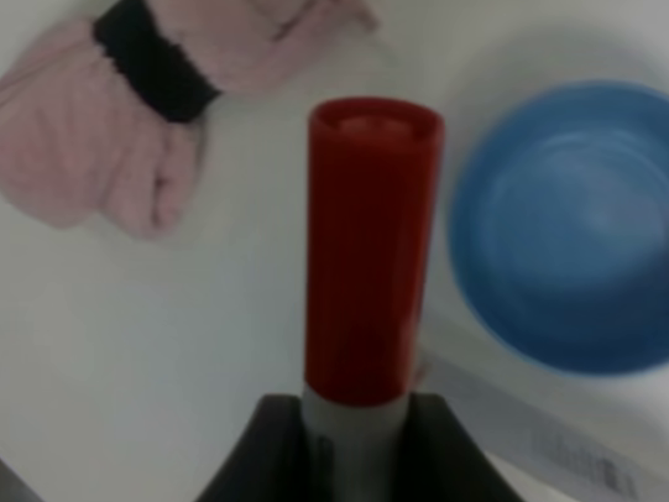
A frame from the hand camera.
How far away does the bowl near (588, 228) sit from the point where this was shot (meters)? 0.340 m or so.
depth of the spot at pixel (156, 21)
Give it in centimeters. Roughly 35.3 cm from the viewpoint.
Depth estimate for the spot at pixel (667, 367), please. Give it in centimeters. 33.8 cm from the camera.
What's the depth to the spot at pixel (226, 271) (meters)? Estimated at 0.398 m.
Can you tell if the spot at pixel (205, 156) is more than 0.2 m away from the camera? Yes
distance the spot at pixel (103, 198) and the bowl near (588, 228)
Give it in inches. roughly 9.6 in
